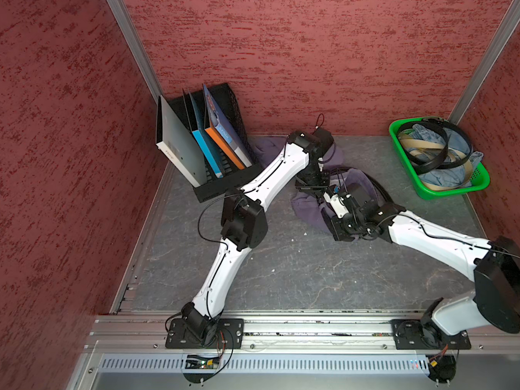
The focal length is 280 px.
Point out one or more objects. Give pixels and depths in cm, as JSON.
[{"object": "green plastic basket", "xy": [438, 160], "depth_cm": 97.7}, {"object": "tan woven belt", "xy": [407, 139], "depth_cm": 114.3}, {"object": "blue white folder", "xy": [229, 126], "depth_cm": 112.7}, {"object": "cyan folder", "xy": [197, 126], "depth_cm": 83.1}, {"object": "blue denim jeans", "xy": [451, 148], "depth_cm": 103.3}, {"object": "black perforated file rack", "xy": [221, 148], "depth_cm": 91.4}]
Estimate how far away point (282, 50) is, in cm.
95.1
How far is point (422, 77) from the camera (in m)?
1.041
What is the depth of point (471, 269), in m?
0.462
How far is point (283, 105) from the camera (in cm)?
113.2
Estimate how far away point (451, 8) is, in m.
0.849
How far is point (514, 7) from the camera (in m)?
0.828
